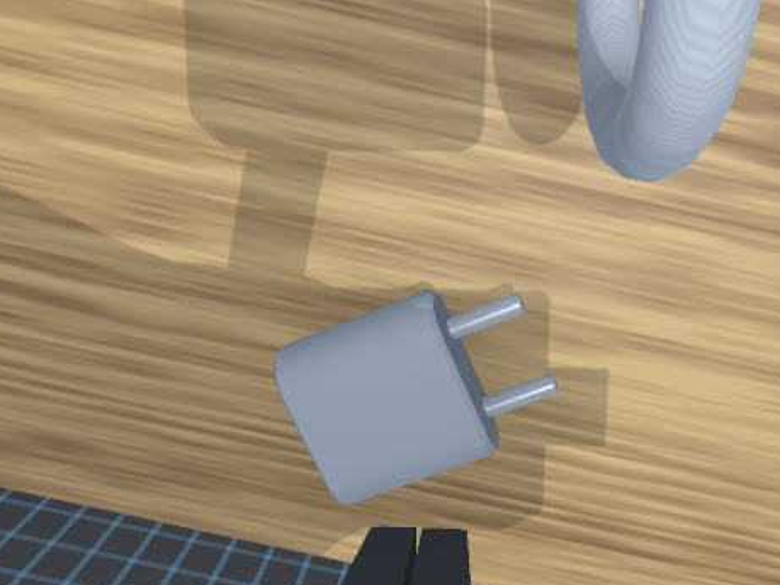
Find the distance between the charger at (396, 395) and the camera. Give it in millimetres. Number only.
130
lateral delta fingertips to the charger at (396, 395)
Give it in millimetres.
left: 9
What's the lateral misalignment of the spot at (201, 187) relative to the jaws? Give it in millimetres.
left: 52
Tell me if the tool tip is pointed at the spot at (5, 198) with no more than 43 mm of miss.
no
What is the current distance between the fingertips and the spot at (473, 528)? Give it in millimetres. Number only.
69
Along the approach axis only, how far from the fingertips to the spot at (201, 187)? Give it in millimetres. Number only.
55
